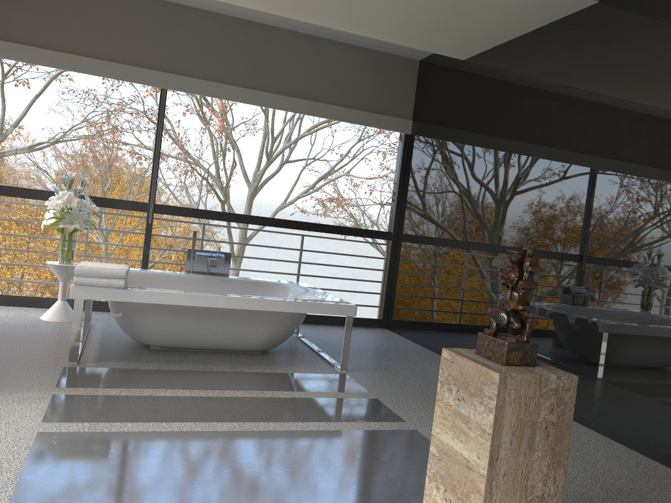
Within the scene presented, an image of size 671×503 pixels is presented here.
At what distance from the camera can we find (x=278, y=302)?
4108 millimetres

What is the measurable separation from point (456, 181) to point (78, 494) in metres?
4.19

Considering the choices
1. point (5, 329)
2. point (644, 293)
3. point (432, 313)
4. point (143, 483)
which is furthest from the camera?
point (432, 313)

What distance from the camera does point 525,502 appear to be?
174 cm

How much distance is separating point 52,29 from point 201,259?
2.45m

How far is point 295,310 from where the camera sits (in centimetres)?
416

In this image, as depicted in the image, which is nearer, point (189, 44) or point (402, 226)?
point (189, 44)

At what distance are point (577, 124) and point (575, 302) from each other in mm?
1219

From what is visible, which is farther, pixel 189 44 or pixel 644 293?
pixel 189 44

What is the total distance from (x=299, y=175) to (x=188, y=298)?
15.7m

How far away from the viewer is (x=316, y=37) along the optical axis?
6.00 m

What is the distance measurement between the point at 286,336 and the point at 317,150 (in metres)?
4.06

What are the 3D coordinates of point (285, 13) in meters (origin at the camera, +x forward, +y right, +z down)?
(4.84, -0.42, -1.94)

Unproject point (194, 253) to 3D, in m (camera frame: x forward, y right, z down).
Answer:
(5.24, -1.27, 0.07)

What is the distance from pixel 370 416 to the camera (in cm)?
335

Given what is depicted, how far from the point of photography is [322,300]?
4.34 m

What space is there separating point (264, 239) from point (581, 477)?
17.6ft

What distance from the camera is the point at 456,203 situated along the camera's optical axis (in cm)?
538

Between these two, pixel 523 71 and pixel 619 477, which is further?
pixel 523 71

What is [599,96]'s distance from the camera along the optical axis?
3.83 meters

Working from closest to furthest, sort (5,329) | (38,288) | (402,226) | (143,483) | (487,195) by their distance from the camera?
(143,483) → (5,329) → (487,195) → (402,226) → (38,288)

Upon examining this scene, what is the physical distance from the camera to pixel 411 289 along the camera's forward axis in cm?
603

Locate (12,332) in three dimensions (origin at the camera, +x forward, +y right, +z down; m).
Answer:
(4.33, -2.41, 0.65)
